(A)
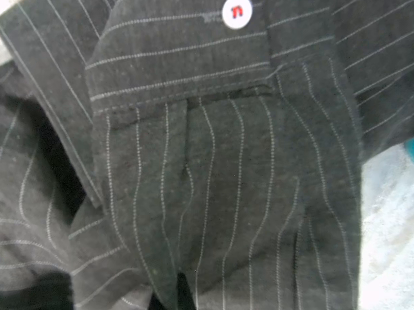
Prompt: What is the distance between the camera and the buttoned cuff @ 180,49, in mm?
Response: approx. 85 millimeters

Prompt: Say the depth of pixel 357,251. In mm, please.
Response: approx. 107 millimeters

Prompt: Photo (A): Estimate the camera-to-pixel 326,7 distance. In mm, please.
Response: approx. 102 millimeters

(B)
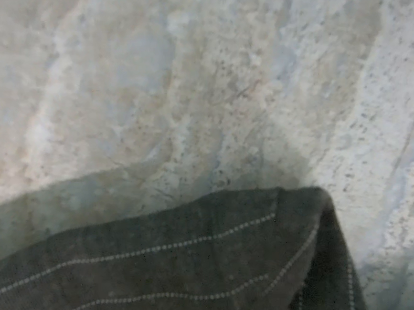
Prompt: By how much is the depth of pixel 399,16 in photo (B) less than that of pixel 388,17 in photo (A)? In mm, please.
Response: 25 millimeters

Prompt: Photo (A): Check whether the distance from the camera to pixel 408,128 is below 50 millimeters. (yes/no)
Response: no

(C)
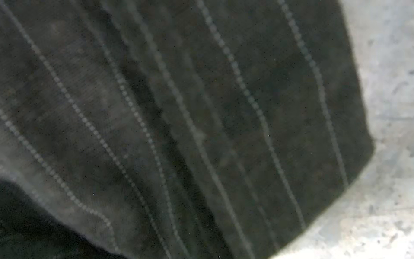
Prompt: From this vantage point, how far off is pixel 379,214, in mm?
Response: approx. 83 millimeters

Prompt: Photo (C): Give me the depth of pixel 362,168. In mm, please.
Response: approx. 71 millimeters

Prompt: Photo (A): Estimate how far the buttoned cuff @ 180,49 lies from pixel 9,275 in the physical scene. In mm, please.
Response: approx. 127 millimeters

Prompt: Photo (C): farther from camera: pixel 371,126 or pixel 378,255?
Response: pixel 378,255

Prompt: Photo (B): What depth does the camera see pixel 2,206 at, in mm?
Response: approx. 76 millimeters

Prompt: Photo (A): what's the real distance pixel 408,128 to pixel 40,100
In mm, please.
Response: approx. 175 millimeters

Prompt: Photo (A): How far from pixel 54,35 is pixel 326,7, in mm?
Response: approx. 113 millimeters

